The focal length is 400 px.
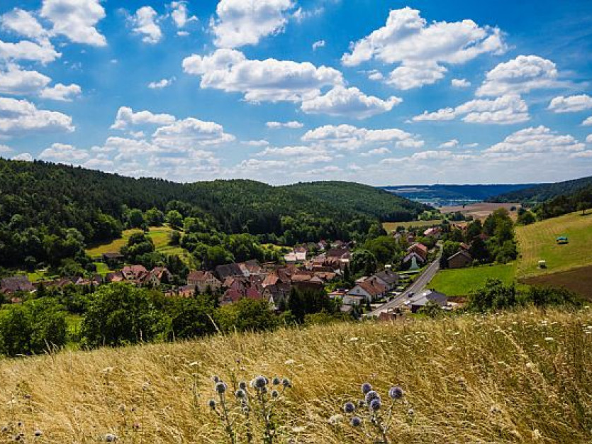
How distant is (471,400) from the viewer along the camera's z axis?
3.28 m

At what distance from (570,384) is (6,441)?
202 inches

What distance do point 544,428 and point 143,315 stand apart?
27.4 metres

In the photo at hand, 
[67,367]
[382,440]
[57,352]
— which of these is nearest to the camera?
[382,440]

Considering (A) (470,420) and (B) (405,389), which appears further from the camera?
(B) (405,389)

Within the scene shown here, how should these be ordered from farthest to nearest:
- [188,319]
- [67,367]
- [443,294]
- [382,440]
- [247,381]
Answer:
[443,294]
[188,319]
[67,367]
[247,381]
[382,440]

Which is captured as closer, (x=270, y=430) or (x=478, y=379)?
(x=270, y=430)

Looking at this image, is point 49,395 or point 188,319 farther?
point 188,319

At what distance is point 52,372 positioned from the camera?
19.7 feet

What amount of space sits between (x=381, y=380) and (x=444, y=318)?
451cm

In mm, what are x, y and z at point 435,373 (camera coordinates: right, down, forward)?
(1440, 1563, 4142)

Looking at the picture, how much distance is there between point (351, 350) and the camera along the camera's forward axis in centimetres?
544

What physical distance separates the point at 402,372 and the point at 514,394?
1151 mm

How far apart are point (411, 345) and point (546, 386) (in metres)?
2.46

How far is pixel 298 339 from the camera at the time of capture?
731 centimetres

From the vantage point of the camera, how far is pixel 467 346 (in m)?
4.89

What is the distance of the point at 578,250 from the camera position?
6011 cm

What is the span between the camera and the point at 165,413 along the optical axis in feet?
12.5

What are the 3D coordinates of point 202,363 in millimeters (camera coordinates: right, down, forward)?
(-1409, 2135, 6078)

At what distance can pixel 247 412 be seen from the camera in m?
3.12

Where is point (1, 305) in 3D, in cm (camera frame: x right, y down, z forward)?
(-5545, 1571, 7609)

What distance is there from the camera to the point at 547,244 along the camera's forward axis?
6935 cm

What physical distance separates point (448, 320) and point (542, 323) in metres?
1.93
